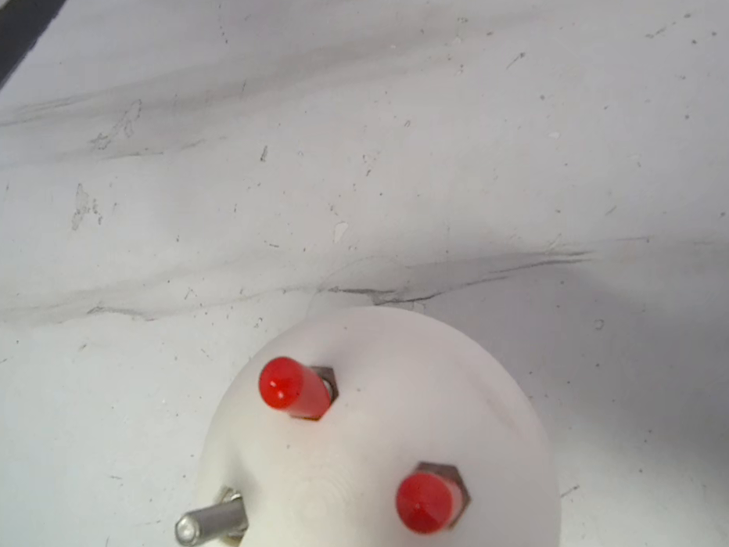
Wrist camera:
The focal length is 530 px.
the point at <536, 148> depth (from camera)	26.4 centimetres.
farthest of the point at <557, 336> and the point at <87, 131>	The point at <87, 131>.
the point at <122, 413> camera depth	28.0 centimetres.
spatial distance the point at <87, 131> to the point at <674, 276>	34.1 centimetres.
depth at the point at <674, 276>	23.6 centimetres.
